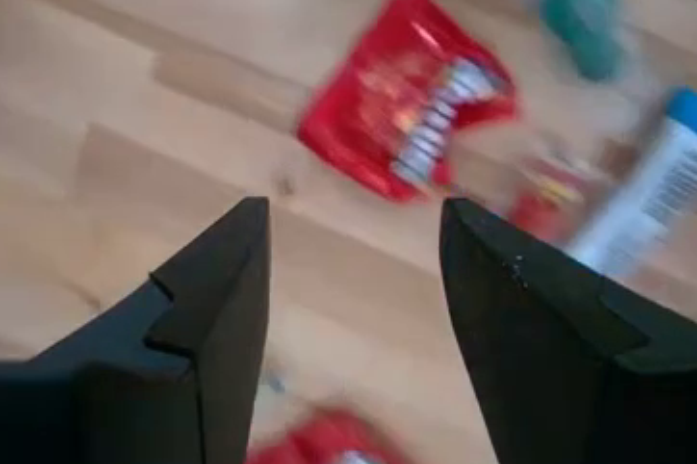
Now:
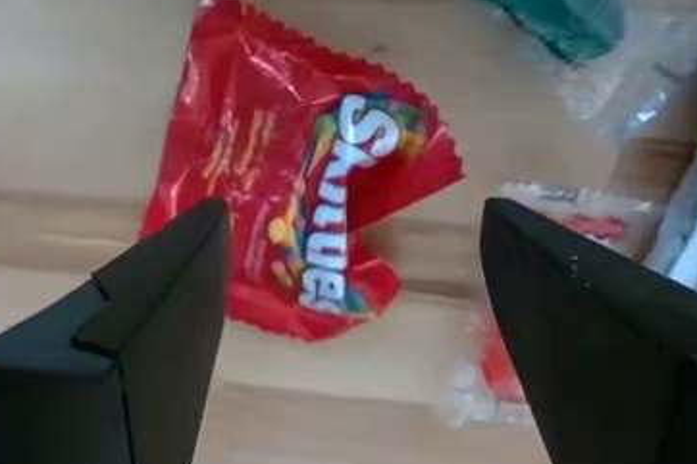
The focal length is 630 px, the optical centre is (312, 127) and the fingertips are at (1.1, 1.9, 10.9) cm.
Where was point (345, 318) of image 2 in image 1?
[419, 192]
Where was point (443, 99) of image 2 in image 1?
[519, 78]
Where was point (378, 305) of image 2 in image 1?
[442, 185]
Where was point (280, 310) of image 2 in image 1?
[382, 175]
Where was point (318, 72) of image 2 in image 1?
[454, 43]
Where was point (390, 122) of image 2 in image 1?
[485, 81]
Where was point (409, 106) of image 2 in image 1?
[499, 76]
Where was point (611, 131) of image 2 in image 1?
[599, 126]
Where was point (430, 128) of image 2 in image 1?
[506, 90]
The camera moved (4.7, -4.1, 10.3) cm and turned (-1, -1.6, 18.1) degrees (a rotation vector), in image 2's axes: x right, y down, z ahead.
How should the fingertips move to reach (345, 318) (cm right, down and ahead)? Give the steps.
In image 1: (419, 192)
Lens distortion: small
With the camera's turn undone = (419, 192) rotated by (1, 1.6, -18.1) degrees = (450, 142)
Parallax in y = 142 - 318 = -176 px
Pixels from centre = 142 - 127 = 15 px
Depth = (focal length * move down - pixels from centre * move ahead) / parallax = (630 * (-4.1) - 15 * 10.3) / (-176) = (-2583 - 154.5) / (-176) = -2737.5 / (-176) = 15.6 cm
Right of the camera = (x - centre x) * depth / focal length = (345 - 312) * 15.6 / 630 = 0.8 cm
Down from the camera = (y - centre y) * depth / focal length = (318 - 127) * 15.6 / 630 = 4.7 cm
Offset = (right, down, depth) - fingertips = (0.8, 4.7, 15.6) - (1.1, 1.9, 10.9) = (-0.3, 2.8, 4.7) cm
Between the fingers? no
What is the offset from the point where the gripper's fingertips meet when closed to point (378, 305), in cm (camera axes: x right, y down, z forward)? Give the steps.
In image 1: (442, 185)
Lens distortion: small
With the camera's turn undone = (442, 185) rotated by (1, 1.6, -18.1) degrees = (470, 128)
Parallax in y = 128 - 305 = -177 px
Pixels from centre = 128 - 127 = 1 px
Depth = (focal length * move down - pixels from centre * move ahead) / parallax = (630 * (-4.1) - 1 * 10.3) / (-177) = (-2583 - 10.3) / (-177) = -2593.3 / (-177) = 14.7 cm
Right of the camera = (x - centre x) * depth / focal length = (378 - 312) * 14.7 / 630 = 1.5 cm
Down from the camera = (y - centre y) * depth / focal length = (305 - 127) * 14.7 / 630 = 4.2 cm
Offset = (right, down, depth) - fingertips = (1.5, 4.2, 14.7) - (1.1, 1.9, 10.9) = (0.4, 2.3, 3.8) cm
Between the fingers? no
